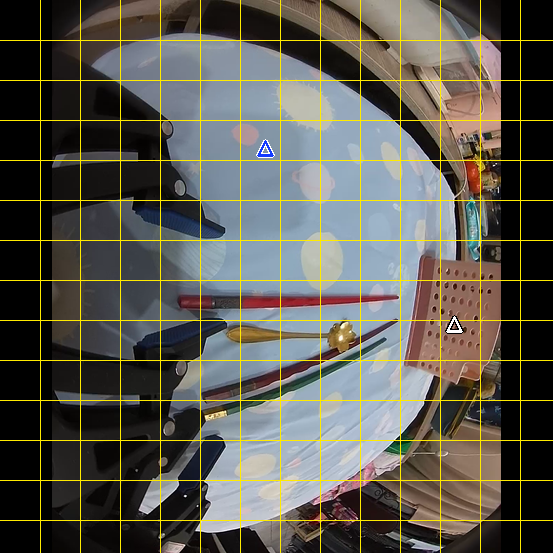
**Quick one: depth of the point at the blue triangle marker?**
13.3 cm

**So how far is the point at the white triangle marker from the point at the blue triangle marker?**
31.4 cm

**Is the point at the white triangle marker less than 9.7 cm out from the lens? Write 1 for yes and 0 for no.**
0

